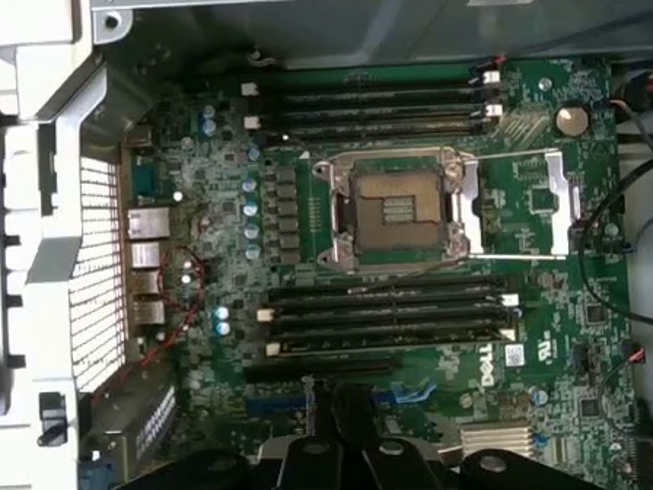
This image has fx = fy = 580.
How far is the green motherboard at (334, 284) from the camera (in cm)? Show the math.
Physical size ≈ 27.1 cm
Edges: (145, 291), (579, 277)
Apparent size = √((579 − 145)² + (291 − 277)²) = 434 px
Depth = focal length × physical size / apparent size = 580 × 27.1 / 434 = 36.2 cm
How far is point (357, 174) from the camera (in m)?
0.36
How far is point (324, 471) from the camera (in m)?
0.10
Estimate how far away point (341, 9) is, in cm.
23.6
